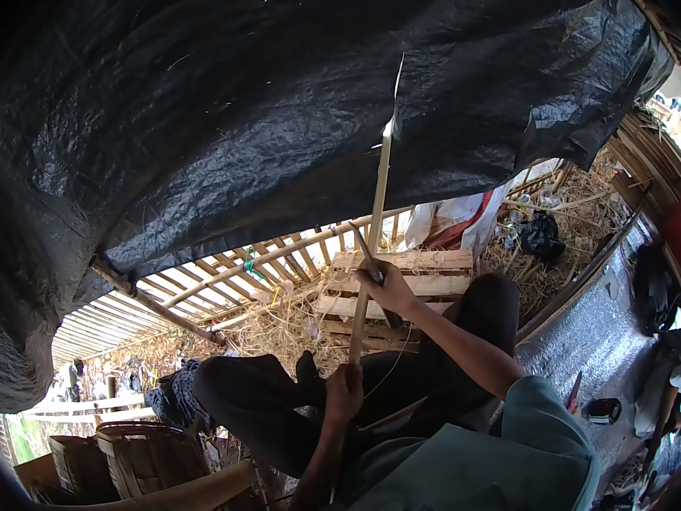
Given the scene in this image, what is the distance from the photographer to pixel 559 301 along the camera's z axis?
2.089ft

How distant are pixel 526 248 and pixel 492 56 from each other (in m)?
1.302

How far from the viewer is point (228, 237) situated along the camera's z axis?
2.733 ft

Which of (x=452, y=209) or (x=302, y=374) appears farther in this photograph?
(x=452, y=209)

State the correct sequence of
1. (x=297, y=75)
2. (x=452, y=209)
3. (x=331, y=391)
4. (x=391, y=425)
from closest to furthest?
(x=331, y=391) → (x=297, y=75) → (x=391, y=425) → (x=452, y=209)

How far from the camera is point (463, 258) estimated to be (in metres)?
0.990

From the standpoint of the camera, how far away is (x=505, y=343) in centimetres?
36.3

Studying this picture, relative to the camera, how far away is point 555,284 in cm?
114.6

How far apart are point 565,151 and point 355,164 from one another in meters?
1.227

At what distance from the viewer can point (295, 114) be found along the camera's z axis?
53.8cm

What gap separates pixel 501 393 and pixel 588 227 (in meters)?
1.894

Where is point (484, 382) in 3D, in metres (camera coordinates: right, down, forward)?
(0.236, 0.211, 0.346)

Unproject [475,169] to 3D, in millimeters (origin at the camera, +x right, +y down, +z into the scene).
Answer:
(486, -310, 819)

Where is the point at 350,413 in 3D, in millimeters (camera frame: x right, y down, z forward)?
(14, 268, 384)

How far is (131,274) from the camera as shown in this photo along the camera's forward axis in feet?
2.644

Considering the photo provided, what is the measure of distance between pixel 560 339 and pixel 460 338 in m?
0.529

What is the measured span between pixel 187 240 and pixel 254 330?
0.749 m

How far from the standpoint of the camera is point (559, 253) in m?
1.226

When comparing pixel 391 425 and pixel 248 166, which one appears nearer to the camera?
pixel 391 425

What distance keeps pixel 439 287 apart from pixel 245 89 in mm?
912

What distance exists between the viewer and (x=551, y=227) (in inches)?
48.82

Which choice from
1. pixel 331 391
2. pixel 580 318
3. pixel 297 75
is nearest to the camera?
pixel 331 391

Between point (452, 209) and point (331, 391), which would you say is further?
point (452, 209)
